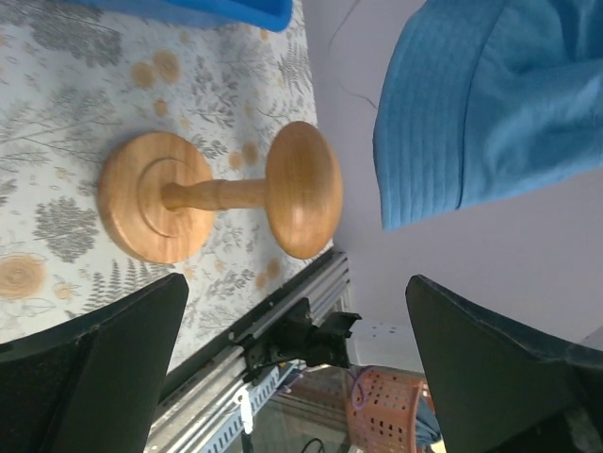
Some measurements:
> How far is the wooden stand at [160, 195] from the end of the gripper fingers?
about 31.3 cm
